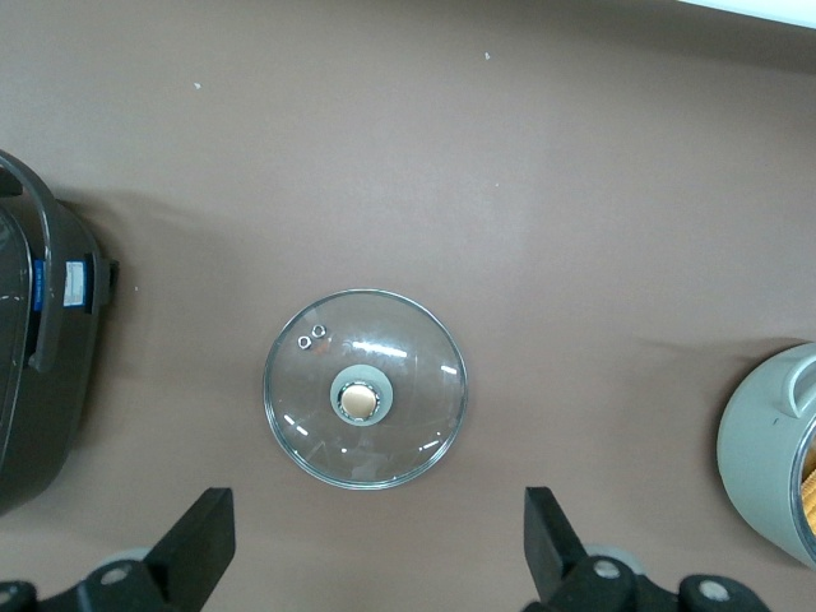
- Distance the end effector must still advance to draw level with the lid at column 366, row 379? In cm, please. No need to be exact. Don't use digits.
- thirty-nine centimetres
- gripper axis vs the lid at column 366, row 379: inside 3 centimetres? Yes or no?
- no
